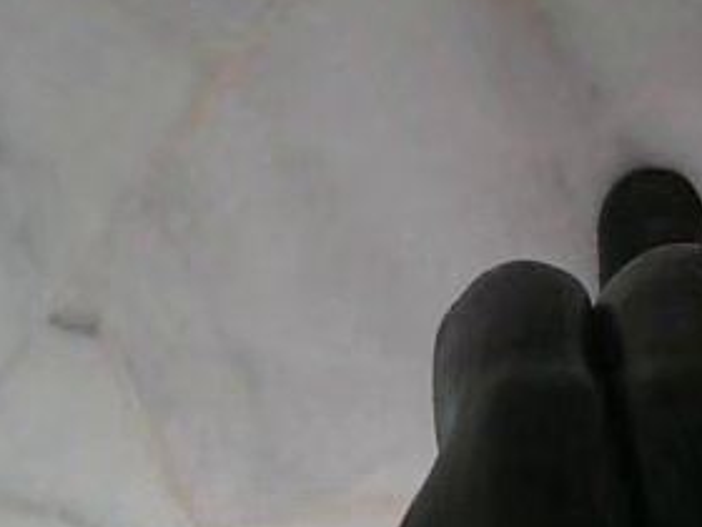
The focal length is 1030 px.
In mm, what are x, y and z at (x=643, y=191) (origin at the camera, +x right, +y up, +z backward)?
(173, 43, -585)

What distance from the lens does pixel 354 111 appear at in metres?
0.624

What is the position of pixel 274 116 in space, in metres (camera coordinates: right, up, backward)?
(-0.045, 0.089, -0.634)

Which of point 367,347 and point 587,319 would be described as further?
point 367,347

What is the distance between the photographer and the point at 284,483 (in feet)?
2.143

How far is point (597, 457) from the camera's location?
64 millimetres

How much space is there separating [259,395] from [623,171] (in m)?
0.264

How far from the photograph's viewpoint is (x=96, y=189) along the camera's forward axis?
0.658 metres

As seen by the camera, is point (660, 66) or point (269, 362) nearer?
point (660, 66)

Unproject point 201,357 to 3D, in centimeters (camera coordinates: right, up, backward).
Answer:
(-9.1, -5.9, -65.5)

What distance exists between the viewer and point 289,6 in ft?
2.056

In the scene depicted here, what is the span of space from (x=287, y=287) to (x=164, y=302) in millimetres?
78

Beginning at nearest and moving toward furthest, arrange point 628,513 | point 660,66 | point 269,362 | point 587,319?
point 628,513 < point 587,319 < point 660,66 < point 269,362

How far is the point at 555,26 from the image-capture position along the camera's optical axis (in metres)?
0.598

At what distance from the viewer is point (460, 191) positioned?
0.617m

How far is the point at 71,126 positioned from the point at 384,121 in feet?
0.635

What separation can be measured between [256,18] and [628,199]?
24.9 centimetres

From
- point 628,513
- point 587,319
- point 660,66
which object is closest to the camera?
point 628,513

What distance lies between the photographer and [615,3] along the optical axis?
59.1 centimetres

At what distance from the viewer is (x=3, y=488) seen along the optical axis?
0.686 meters

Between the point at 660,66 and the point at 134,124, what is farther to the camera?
the point at 134,124

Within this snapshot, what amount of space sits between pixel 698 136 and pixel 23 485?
476 mm

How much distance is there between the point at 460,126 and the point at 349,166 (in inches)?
2.82
